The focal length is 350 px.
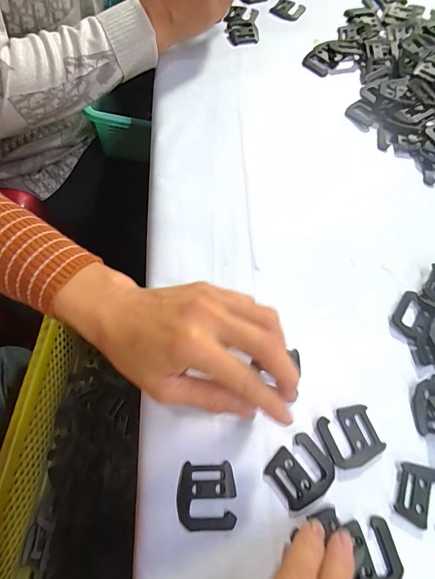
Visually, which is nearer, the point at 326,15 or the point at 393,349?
the point at 393,349

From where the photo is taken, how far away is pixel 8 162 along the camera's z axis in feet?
1.679

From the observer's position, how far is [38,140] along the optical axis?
50.7 cm

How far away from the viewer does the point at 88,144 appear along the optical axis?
564 millimetres

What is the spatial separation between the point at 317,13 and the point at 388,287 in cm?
41.4

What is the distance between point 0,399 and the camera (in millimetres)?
396

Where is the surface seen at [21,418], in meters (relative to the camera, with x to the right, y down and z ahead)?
(-0.194, 0.128, 0.338)

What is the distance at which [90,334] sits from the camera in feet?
0.743

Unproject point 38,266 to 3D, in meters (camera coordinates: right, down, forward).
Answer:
(-0.120, -0.015, 0.230)

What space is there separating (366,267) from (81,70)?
1.156 feet

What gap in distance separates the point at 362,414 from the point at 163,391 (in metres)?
0.146

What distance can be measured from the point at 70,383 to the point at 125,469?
0.397 feet

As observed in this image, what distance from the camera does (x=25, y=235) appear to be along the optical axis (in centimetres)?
24.0

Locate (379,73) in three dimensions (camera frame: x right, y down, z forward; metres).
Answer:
(0.184, -0.246, 0.403)

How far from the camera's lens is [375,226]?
32.9 cm

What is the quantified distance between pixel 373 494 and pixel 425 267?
187 mm

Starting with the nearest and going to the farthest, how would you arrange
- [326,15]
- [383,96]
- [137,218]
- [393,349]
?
[393,349] < [383,96] < [326,15] < [137,218]

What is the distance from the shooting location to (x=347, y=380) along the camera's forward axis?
0.865 ft

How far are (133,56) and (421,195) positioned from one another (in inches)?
13.39

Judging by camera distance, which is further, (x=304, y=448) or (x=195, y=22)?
(x=195, y=22)

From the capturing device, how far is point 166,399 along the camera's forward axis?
0.690 ft

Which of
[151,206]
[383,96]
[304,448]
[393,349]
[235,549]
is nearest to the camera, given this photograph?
[235,549]

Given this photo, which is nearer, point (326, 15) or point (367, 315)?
point (367, 315)
